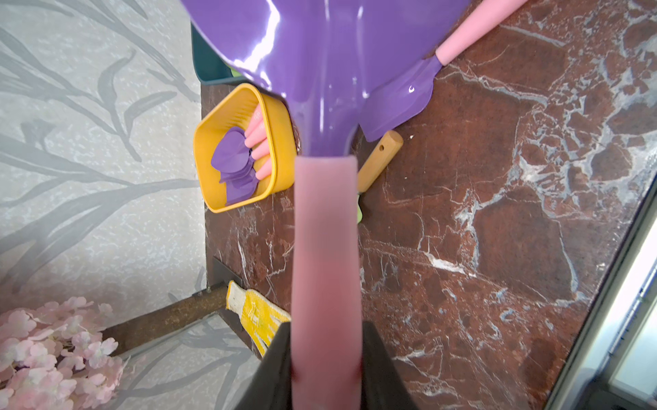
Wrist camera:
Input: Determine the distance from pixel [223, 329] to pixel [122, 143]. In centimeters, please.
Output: 53.9 centimeters
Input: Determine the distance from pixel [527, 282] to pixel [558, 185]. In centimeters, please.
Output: 8.7 centimeters
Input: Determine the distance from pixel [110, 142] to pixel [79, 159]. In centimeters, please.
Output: 5.9 centimeters
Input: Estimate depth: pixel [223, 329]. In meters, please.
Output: 0.701 meters
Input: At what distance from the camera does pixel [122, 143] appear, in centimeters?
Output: 49.8 centimeters
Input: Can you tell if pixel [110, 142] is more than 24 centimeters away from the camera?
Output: yes
